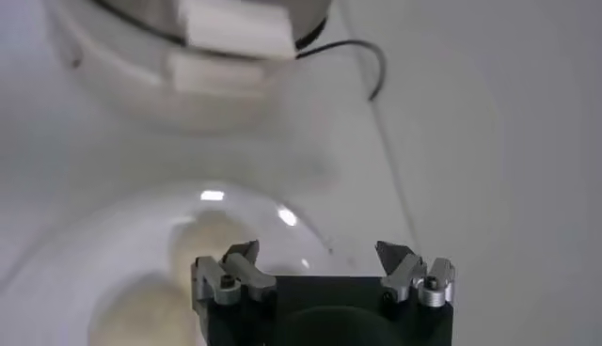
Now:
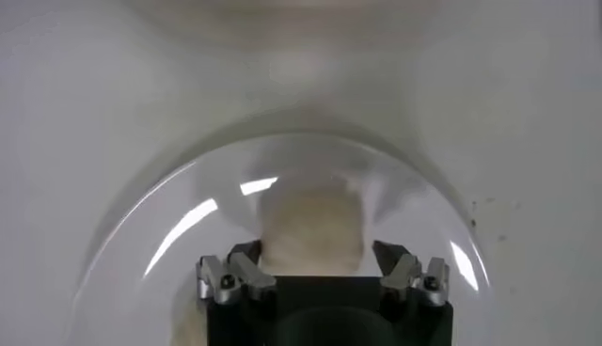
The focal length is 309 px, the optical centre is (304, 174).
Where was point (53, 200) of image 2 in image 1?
[46, 165]
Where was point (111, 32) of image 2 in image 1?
[122, 73]
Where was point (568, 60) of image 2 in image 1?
[397, 144]
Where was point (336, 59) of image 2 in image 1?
[262, 117]
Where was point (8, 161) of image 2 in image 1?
[21, 133]
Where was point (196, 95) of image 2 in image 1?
[169, 119]
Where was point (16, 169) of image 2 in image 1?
[24, 139]
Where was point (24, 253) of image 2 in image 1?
[8, 198]
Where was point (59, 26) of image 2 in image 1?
[88, 63]
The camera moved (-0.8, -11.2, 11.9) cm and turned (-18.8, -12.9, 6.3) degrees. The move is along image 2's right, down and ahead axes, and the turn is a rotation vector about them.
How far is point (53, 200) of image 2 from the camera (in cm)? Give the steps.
Match in image 1: (46, 165)
Lens distortion: small
Without the rotation = (46, 165) rotated by (18.8, 12.9, -6.3) degrees = (134, 91)
Parallax in y = 91 - 200 = -109 px
Pixels from centre = 91 - 174 = -83 px
Depth = (focal length · move down - pixels from centre · move ahead) / parallax = (309 · (-11.2) - (-83) · 11.9) / (-109) = (-3460.8 - (-987.7)) / (-109) = -2473.1 / (-109) = 22.7 cm
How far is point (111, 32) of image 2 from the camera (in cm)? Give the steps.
Match in image 1: (122, 73)
Lens distortion: small
Without the rotation = (122, 73) rotated by (18.8, 12.9, -6.3) degrees = (170, -18)
Parallax in x = 170 - 111 = 59 px
Pixels from centre = 170 - 304 = -134 px
Depth = (focal length · move right - pixels from centre · move ahead) / parallax = (309 · (-0.8) - (-134) · 11.9) / 59 = (-247.2 - (-1594.6)) / 59 = 1347.4 / 59 = 22.8 cm
